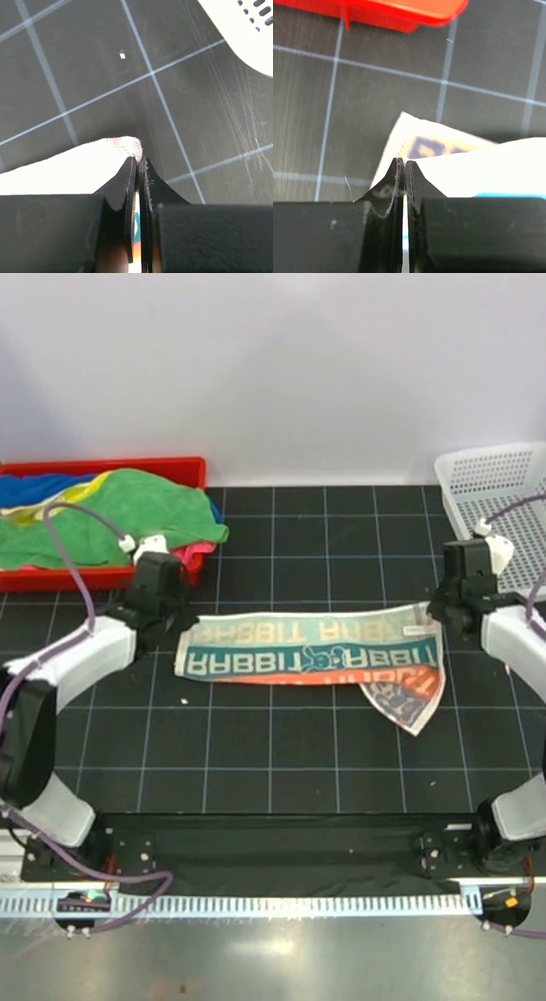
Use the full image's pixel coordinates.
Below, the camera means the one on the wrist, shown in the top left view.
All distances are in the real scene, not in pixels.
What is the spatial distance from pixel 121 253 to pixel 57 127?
7.93 inches

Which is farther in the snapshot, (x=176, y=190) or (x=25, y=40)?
(x=25, y=40)

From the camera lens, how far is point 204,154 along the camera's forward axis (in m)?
0.219

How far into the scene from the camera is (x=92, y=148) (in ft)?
0.724

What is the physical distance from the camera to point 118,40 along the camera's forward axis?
0.738 ft

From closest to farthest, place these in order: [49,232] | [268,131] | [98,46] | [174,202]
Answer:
[49,232], [174,202], [268,131], [98,46]

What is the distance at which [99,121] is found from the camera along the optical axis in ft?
0.779

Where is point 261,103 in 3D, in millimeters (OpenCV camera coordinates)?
(116, -31, 203)

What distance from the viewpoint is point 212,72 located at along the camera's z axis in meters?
0.209

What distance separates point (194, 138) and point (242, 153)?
1.88 inches

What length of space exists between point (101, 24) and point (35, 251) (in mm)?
237

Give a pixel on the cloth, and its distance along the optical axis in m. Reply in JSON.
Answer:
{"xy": [61, 176], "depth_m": 0.237}

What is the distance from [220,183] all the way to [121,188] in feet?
0.521

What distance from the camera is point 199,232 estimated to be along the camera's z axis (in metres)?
0.033

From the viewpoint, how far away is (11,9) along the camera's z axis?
0.246 m

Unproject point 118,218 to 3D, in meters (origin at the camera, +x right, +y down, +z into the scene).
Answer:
(-0.004, 0.020, 0.055)

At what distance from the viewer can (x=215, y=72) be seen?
0.685ft

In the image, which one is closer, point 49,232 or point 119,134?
point 49,232
